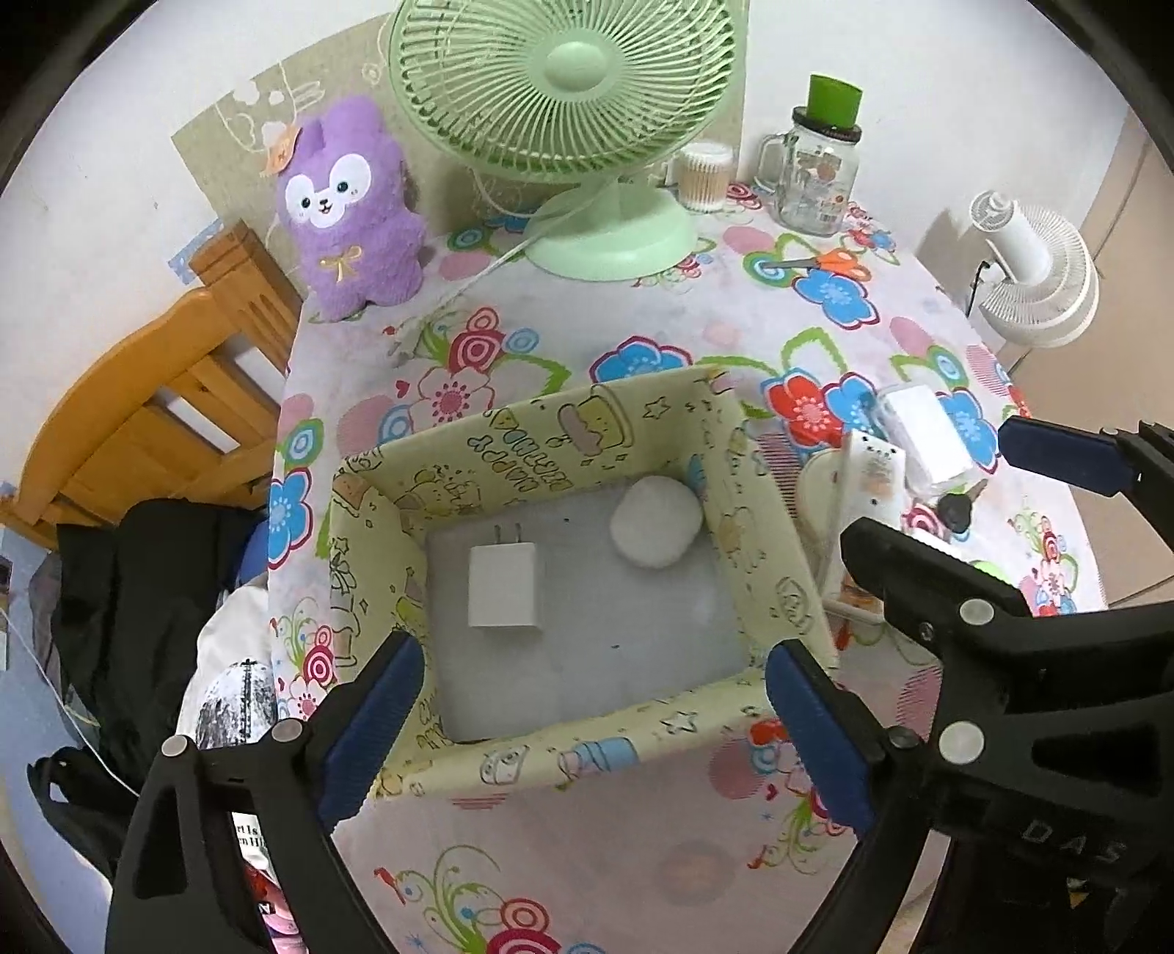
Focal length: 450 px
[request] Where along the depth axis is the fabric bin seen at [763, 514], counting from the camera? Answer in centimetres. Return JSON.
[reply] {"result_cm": 17.9}
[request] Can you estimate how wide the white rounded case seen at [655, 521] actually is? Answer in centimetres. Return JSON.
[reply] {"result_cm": 4.7}
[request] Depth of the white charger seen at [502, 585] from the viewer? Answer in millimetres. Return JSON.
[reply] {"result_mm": 238}
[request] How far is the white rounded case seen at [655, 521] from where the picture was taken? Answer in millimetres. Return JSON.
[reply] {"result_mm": 250}
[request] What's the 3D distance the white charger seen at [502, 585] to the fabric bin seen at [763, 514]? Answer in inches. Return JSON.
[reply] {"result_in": 5.5}
